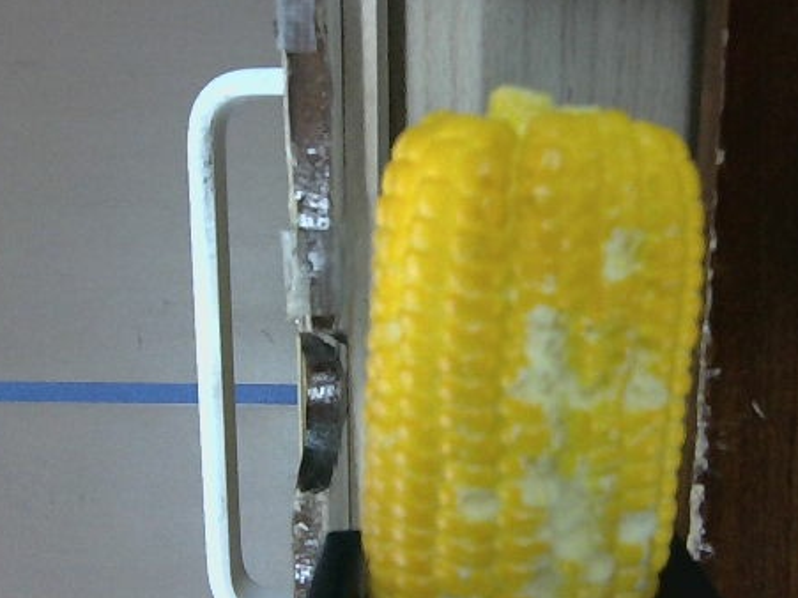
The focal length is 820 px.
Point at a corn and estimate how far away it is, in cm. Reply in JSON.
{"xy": [540, 236], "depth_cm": 12.0}
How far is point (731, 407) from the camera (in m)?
0.180
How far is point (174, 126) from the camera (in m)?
0.378
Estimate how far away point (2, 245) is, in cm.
38.5
